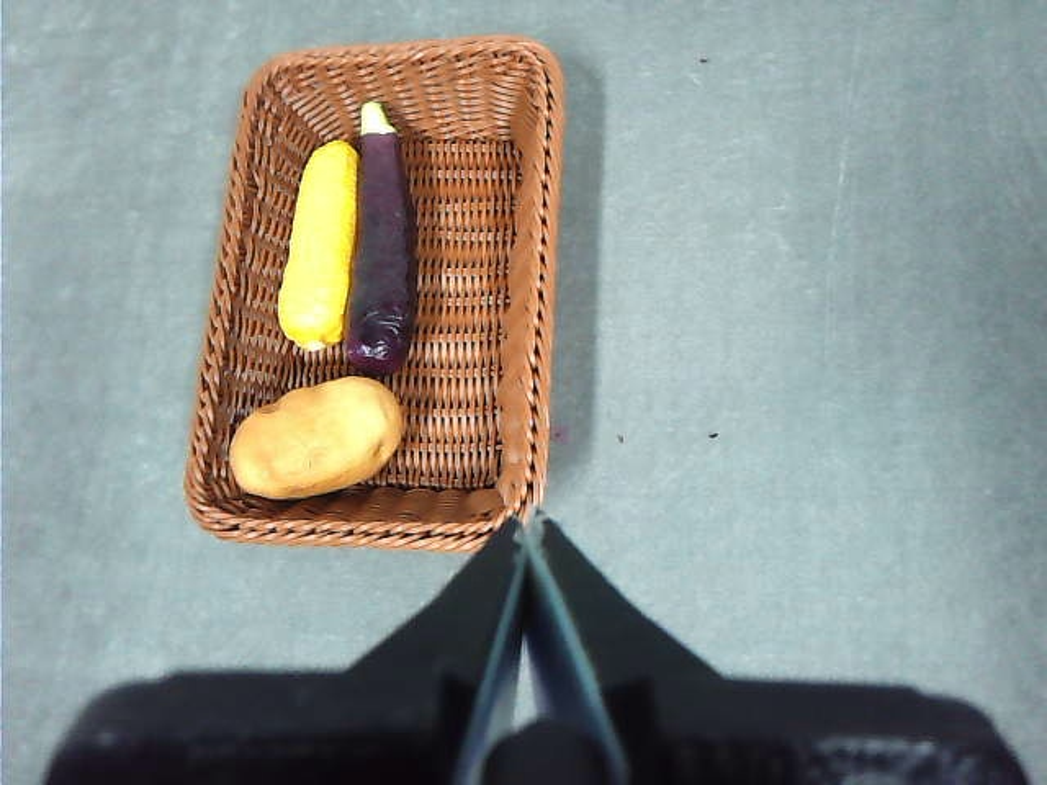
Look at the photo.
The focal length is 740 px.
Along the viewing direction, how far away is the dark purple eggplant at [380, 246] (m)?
0.425 m
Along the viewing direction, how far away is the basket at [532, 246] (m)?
0.405 m
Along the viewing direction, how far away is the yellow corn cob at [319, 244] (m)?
0.428 m
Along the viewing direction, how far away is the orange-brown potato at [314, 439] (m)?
0.383 m
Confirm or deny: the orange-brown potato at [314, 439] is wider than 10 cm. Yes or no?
no
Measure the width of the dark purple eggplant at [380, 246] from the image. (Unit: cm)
3.1 cm
